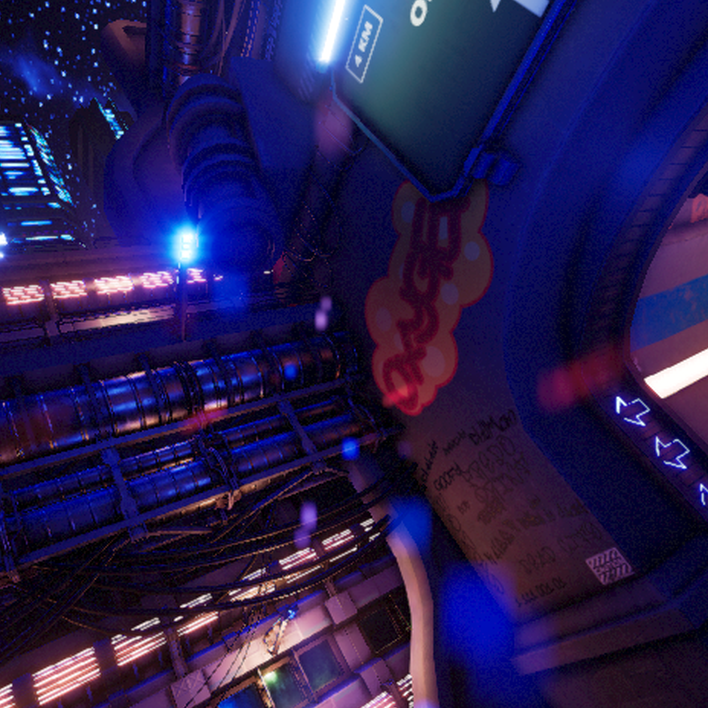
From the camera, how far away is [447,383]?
44.9 ft

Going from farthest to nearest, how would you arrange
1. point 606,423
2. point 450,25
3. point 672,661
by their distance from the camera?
point 606,423, point 450,25, point 672,661

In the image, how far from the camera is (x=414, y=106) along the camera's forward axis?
12176mm

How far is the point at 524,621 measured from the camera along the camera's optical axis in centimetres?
1294

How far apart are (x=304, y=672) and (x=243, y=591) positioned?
319cm

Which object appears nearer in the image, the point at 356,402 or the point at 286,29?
the point at 356,402

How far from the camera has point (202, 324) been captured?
14240 millimetres

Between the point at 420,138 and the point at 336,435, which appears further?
the point at 336,435

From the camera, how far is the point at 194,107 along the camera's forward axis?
1678 centimetres

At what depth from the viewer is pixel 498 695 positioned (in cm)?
1186

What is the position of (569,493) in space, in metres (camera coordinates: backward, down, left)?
(-11.27, 3.23, -4.87)

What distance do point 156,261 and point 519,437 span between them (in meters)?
20.1

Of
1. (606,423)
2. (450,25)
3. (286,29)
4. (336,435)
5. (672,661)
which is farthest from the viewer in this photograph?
(286,29)

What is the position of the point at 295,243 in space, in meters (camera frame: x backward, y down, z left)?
(-17.85, -3.86, 2.18)

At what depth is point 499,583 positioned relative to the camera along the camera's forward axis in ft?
43.9

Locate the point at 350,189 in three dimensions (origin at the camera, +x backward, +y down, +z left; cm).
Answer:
(-1554, -491, 19)

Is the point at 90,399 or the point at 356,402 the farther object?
the point at 356,402

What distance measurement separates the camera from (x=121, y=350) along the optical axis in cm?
1261

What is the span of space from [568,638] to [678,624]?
281cm

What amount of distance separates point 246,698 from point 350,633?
3.67 metres

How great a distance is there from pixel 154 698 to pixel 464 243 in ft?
46.2

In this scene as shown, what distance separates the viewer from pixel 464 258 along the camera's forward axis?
12546mm

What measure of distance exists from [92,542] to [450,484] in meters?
9.60
